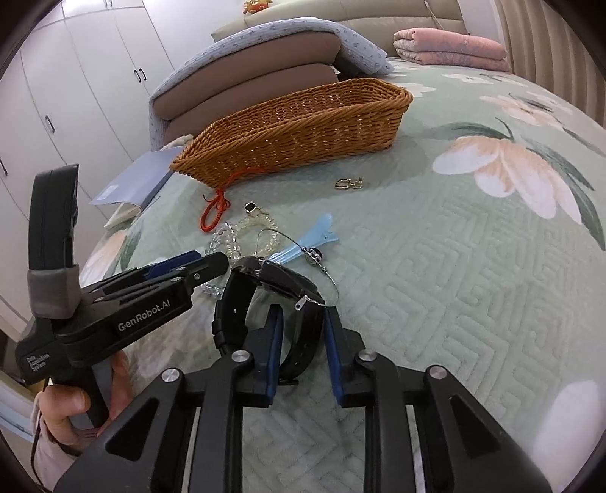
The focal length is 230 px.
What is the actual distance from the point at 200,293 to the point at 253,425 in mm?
115

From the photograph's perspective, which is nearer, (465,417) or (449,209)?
(465,417)

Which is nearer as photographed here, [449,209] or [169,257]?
[449,209]

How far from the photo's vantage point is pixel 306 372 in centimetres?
11.2

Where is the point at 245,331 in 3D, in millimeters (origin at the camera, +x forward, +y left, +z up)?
(136, 35, -49)

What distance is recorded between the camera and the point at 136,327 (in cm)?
9.0

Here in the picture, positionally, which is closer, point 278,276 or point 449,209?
point 278,276

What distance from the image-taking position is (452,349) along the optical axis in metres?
0.093

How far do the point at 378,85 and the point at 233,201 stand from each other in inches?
9.94

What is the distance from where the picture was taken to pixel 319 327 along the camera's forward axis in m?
0.111

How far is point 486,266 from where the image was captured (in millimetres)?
113

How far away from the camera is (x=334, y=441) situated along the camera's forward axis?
0.083m

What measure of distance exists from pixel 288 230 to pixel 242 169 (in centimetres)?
11.4

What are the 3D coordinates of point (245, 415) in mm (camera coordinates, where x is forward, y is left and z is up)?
(103, 31, -90)

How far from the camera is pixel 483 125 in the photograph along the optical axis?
221 millimetres

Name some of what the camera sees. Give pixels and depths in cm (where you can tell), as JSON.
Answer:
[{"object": "thin chain bangle", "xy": [322, 273]}, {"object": "black watch", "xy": [273, 300]}, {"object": "wicker basket", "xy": [295, 132], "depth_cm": 20.3}]

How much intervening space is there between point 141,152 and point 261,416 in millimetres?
1682

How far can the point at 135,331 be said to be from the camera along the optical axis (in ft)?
0.291
